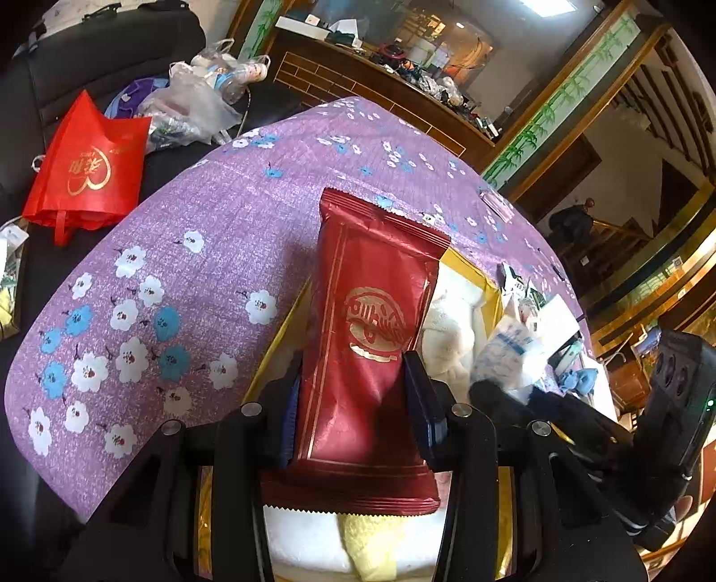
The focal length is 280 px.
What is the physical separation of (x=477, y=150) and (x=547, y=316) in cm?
104.8

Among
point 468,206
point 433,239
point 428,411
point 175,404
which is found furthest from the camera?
point 468,206

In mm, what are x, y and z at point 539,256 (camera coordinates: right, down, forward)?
(503, -100, 629)

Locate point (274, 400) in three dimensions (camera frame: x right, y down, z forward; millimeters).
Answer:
(-26, 35, 82)

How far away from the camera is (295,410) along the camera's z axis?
85 millimetres

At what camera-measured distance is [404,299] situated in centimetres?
13.3

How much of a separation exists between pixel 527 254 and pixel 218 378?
2.163 feet

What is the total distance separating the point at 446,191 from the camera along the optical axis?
0.479 metres

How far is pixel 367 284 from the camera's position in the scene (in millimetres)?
126

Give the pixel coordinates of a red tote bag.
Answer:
(87, 166)

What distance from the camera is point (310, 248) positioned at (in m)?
0.226

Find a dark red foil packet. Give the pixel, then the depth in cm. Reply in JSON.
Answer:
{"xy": [367, 331], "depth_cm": 11.3}

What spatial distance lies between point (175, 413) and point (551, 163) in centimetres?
153.9

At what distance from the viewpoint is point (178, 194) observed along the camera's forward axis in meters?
0.181

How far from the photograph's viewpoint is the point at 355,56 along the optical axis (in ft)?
2.763

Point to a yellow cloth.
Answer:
(376, 546)

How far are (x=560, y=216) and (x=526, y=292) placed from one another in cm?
319.4

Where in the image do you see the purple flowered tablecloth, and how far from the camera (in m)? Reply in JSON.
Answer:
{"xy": [188, 233], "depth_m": 0.170}

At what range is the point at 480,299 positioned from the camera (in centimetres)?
28.5

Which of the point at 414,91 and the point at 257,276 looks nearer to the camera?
the point at 257,276

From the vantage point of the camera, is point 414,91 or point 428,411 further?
point 414,91
